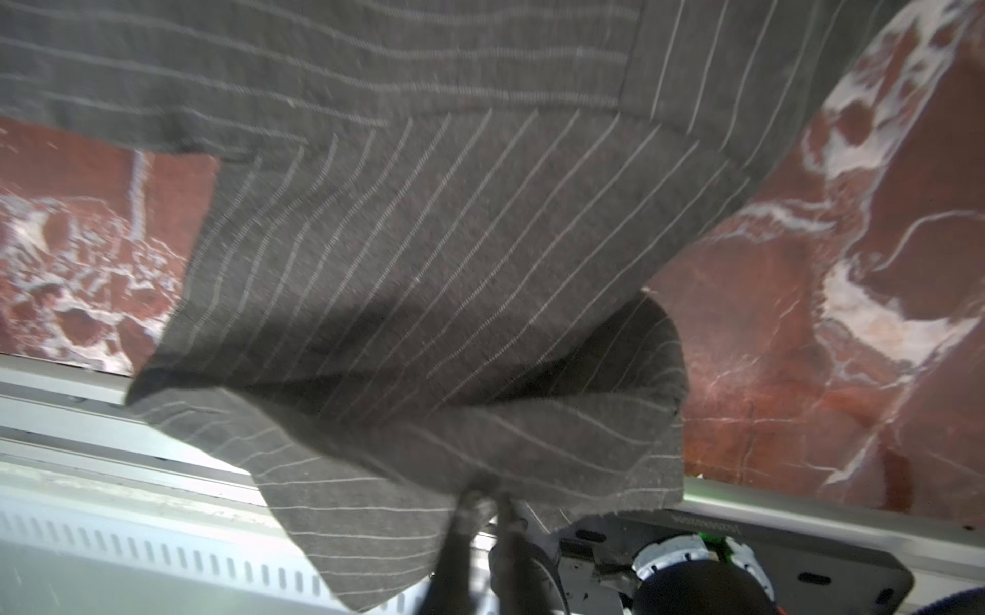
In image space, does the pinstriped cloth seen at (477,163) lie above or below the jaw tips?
above
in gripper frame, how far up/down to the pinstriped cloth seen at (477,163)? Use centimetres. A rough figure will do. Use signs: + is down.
-8
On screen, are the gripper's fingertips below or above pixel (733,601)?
above
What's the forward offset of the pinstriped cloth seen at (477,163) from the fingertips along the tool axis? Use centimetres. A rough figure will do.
7
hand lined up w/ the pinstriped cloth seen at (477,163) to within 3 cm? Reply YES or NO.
NO
